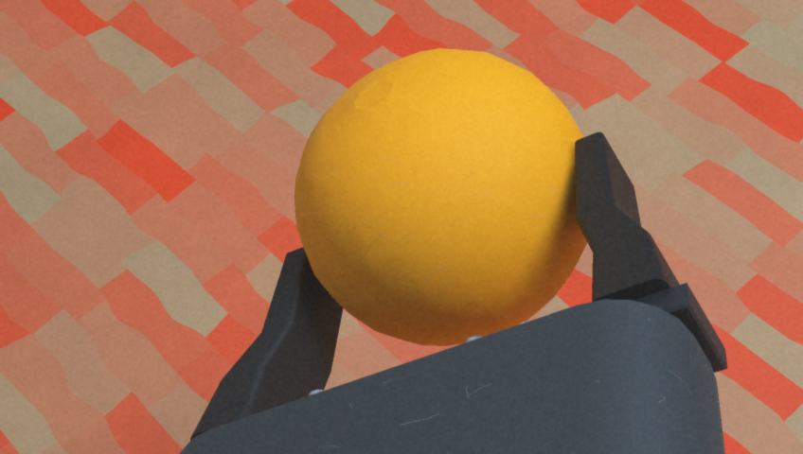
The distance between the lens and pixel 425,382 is 23.9 cm.
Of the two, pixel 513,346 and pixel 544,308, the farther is pixel 544,308.
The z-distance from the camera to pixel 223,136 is 59.7 cm.
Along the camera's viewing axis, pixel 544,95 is 29.0 cm out.
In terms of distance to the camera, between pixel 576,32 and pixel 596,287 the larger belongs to pixel 576,32.
